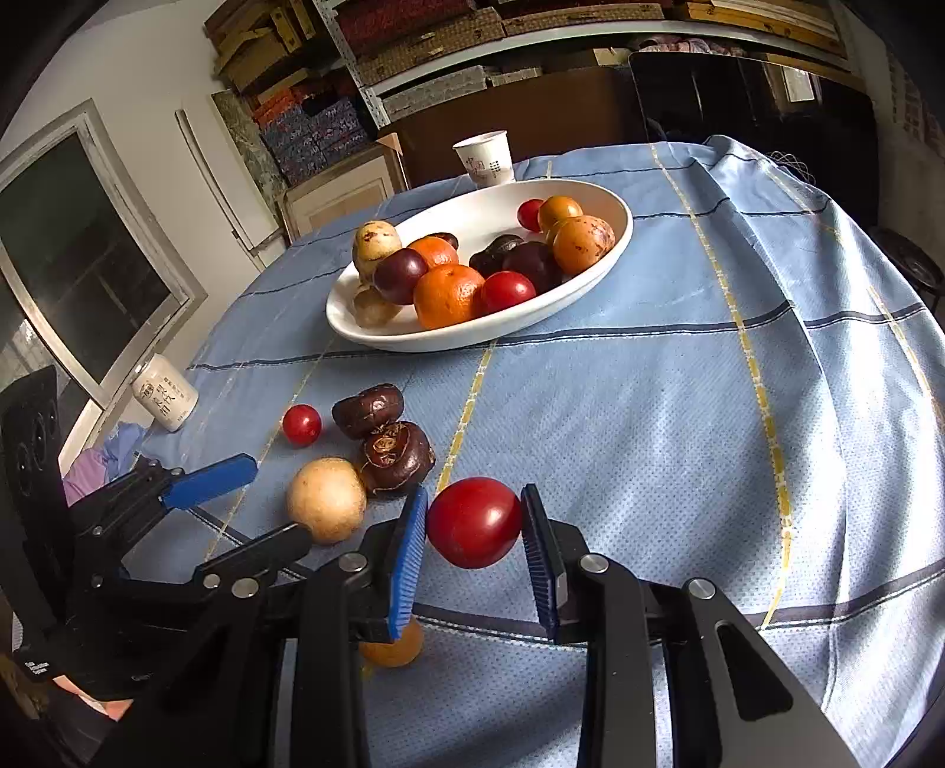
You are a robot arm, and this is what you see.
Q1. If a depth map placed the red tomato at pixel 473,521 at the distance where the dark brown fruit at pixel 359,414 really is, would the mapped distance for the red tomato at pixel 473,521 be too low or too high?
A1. Too high.

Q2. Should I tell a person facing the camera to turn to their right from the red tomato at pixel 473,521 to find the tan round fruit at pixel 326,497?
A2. Yes.

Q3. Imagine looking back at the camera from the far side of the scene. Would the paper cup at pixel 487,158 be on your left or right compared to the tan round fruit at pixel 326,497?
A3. Left.

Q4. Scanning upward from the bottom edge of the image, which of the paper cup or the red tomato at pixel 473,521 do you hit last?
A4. The paper cup.

